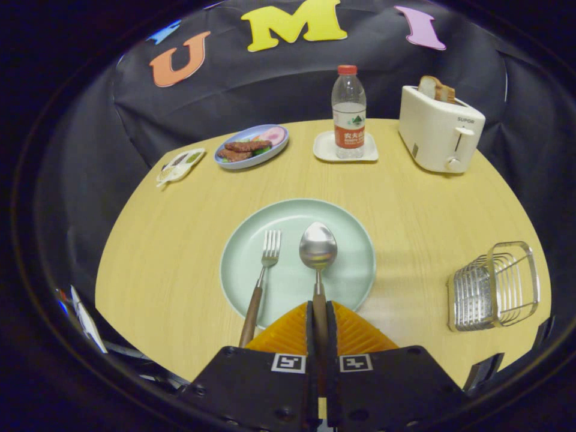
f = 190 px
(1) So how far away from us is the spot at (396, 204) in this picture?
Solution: 278 millimetres
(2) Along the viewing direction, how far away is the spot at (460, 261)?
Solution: 183 millimetres
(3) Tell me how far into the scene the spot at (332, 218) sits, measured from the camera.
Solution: 276 millimetres
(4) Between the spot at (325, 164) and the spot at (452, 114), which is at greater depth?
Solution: the spot at (325, 164)
